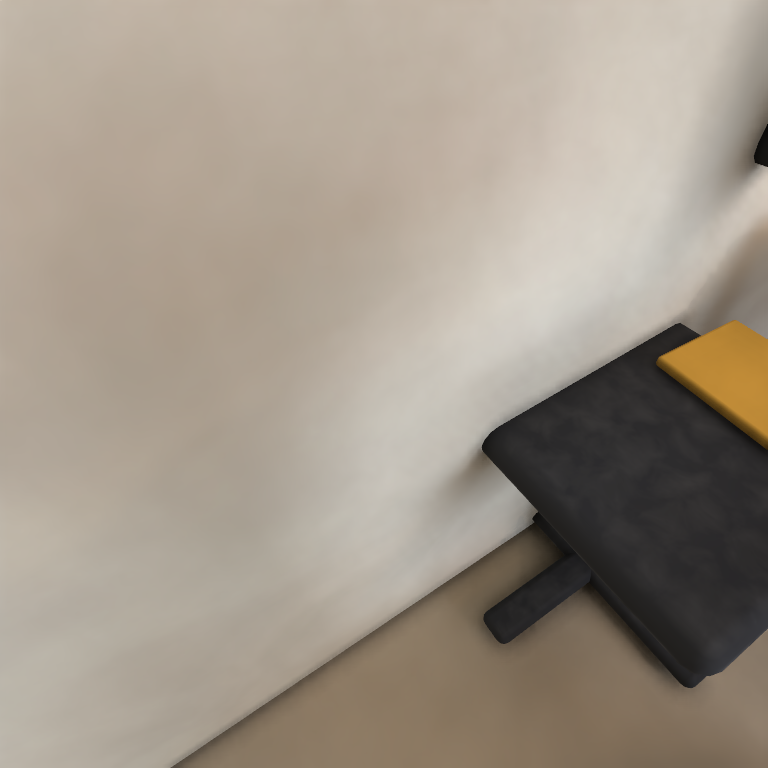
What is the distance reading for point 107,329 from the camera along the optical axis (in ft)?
1.08

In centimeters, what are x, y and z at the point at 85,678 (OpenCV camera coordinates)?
(-35.3, 34.8, 57.7)

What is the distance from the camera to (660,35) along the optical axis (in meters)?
0.43

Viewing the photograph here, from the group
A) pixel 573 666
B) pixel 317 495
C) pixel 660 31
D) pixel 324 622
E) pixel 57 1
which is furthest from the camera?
pixel 573 666

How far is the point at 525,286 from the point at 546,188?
0.373 ft

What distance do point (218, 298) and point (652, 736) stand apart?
1.08 metres

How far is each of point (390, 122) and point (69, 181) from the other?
0.676 feet

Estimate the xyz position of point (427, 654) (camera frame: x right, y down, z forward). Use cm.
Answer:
(9.0, 55.9, 100.9)

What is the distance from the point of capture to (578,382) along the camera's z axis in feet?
2.60

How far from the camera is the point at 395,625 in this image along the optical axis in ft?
3.45

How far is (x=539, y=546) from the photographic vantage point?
45.04 inches

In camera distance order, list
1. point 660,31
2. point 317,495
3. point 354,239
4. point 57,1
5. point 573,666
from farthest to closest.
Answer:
point 573,666, point 317,495, point 660,31, point 354,239, point 57,1

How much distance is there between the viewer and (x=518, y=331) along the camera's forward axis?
606 millimetres

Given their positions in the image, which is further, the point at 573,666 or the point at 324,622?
the point at 573,666

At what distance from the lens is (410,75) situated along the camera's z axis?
331 mm

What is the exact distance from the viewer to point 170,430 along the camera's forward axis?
412 millimetres

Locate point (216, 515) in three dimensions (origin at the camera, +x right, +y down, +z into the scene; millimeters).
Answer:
(-177, 139, 516)

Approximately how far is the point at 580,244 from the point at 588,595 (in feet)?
2.72

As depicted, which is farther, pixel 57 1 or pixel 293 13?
pixel 293 13

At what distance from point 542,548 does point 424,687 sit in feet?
1.31

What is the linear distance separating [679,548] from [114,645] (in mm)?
685

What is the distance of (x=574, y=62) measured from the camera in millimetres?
396

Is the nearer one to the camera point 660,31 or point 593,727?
point 660,31
